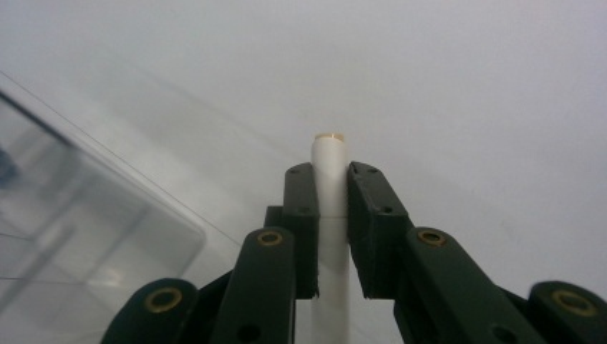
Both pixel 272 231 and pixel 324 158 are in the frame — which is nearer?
pixel 272 231

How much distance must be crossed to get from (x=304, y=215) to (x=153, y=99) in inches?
7.09

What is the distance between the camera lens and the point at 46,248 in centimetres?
17.4

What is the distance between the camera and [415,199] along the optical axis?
0.174 metres

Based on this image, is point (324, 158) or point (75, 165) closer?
point (324, 158)

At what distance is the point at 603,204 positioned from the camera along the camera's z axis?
0.168 meters

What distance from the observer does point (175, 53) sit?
0.744ft

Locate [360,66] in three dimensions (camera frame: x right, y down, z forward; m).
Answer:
(0.039, -0.072, 0.213)

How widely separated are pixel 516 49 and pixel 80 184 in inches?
11.70

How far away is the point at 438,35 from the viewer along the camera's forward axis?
221mm

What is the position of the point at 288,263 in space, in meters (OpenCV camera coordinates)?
(-0.003, 0.018, 0.062)

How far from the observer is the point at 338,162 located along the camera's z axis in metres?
0.095

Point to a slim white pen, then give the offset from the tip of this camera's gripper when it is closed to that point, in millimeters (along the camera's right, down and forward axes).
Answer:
(329, 188), offset (-1, -1, -20)

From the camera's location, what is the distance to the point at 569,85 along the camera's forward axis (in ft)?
0.651

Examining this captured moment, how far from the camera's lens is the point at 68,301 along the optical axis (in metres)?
0.162

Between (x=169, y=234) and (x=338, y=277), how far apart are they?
0.121m

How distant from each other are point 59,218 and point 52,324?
0.057 metres

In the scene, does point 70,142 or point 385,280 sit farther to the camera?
point 70,142
